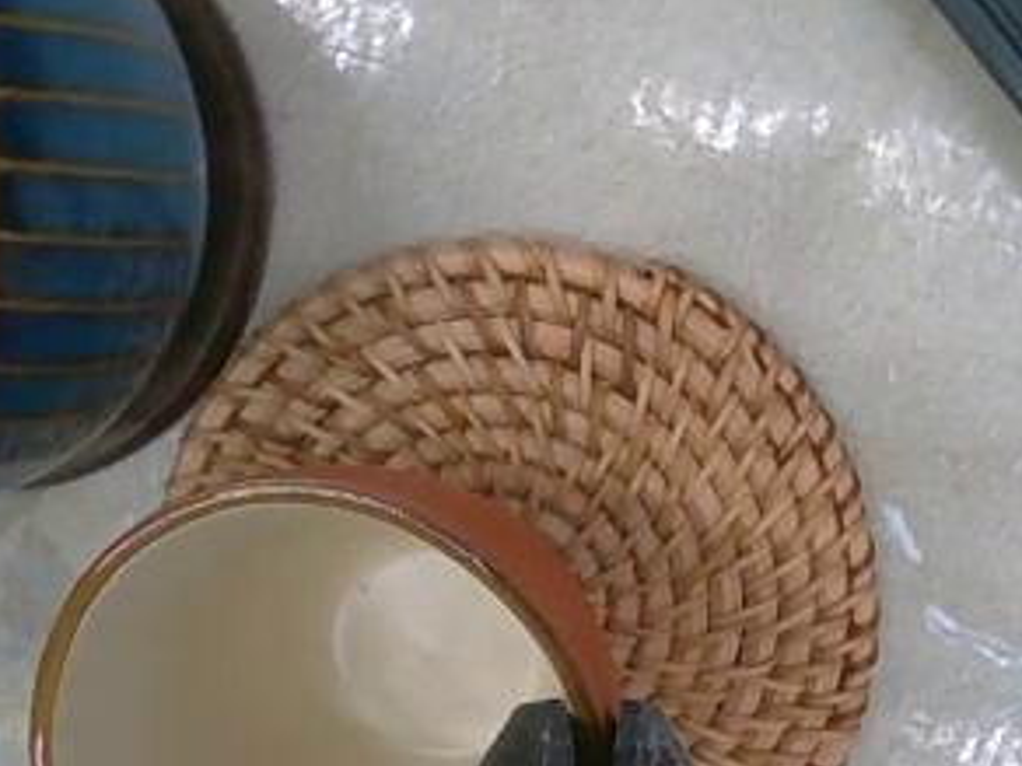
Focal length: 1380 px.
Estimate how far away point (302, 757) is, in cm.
17.2
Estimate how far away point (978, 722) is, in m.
0.20
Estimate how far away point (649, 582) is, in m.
0.20
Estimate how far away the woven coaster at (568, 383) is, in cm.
19.5
